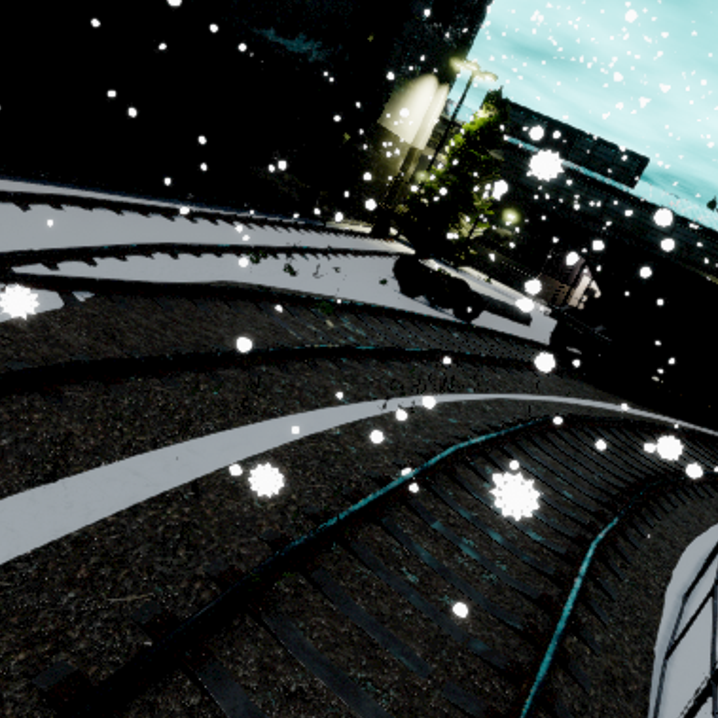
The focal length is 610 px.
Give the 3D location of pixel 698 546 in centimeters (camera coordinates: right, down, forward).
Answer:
(569, 309, 1047)

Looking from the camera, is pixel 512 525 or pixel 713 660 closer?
pixel 713 660

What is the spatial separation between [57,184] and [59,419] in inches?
382

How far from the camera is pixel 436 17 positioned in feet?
91.5

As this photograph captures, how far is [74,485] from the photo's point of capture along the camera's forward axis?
524 cm

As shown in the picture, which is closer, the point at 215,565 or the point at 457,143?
the point at 215,565

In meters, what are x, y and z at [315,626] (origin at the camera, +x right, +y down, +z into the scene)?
(-0.33, 2.01, 4.89)

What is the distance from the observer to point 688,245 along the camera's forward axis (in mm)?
32731

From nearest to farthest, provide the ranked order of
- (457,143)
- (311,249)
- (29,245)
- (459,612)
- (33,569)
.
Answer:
(33,569)
(459,612)
(29,245)
(311,249)
(457,143)

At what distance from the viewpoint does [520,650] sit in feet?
18.7

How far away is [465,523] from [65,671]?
472 centimetres

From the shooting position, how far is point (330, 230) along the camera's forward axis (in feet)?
78.2

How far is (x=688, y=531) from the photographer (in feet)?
35.7

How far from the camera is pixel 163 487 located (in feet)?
18.8

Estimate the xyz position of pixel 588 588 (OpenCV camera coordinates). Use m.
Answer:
(2.64, 2.60, 7.26)

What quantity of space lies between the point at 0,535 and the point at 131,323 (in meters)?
4.18

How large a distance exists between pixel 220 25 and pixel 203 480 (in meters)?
13.6

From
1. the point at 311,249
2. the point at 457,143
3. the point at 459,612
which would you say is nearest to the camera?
the point at 459,612

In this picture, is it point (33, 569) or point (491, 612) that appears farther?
point (491, 612)

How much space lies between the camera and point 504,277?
36.4 metres

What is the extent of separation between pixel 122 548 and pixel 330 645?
1725 millimetres

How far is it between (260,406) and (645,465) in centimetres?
909

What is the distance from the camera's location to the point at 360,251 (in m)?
21.9
